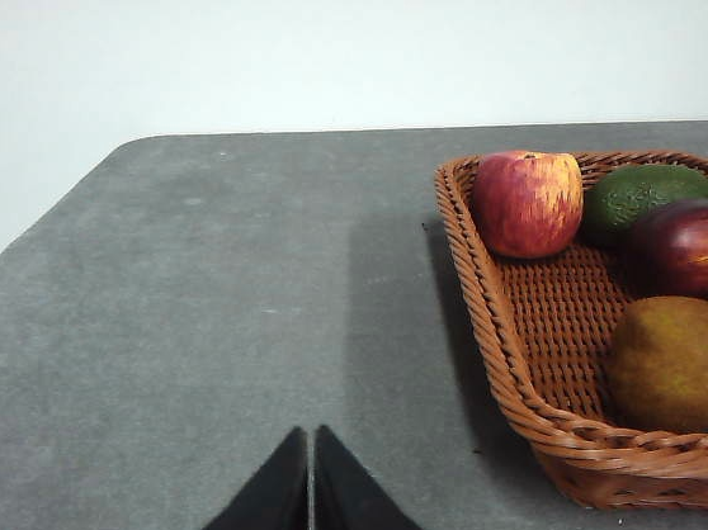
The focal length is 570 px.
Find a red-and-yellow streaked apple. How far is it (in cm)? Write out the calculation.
Location: (528, 193)
Opposite edges: (527, 151), (527, 258)
Size in the image = 258 - 151 = 107 px
Real size ≈ 6.8 cm
Depth = focal length × real size / size in the image = 570 × 6.8 / 107 = 36.2 cm
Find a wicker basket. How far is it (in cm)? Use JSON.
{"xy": [546, 316], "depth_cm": 34.1}
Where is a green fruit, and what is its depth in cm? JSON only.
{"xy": [633, 189], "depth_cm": 37.2}
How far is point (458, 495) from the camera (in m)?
0.250
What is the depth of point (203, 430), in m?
0.289
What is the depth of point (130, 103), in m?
0.694
